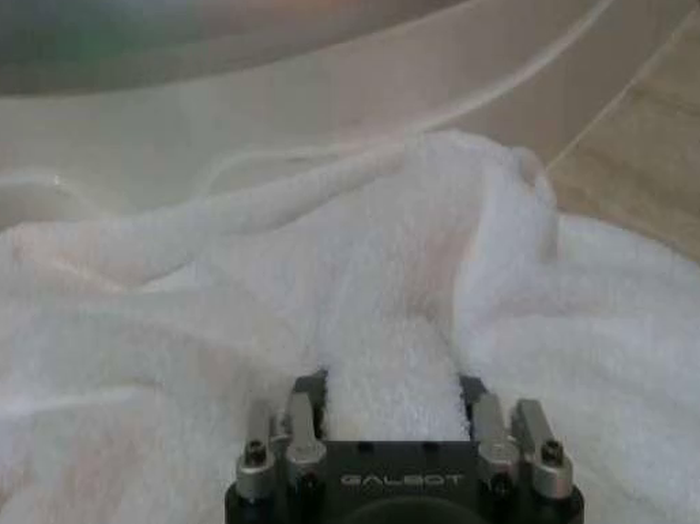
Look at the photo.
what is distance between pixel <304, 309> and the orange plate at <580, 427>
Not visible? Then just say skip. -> skip
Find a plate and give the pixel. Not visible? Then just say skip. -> skip
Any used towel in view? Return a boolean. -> True
